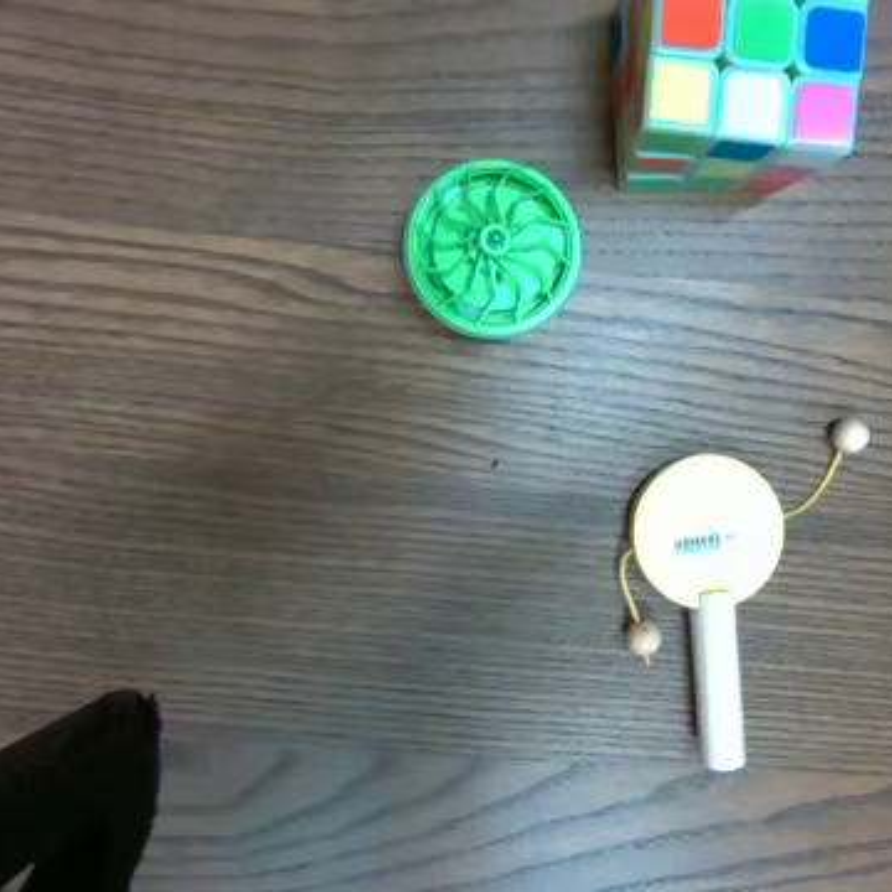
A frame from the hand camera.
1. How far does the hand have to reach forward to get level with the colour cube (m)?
0.153 meters
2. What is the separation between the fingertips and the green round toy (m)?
0.168 meters
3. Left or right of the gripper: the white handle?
Right
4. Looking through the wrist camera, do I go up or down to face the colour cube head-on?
Up
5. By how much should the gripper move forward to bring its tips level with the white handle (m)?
0.131 meters
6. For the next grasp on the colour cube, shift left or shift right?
Right
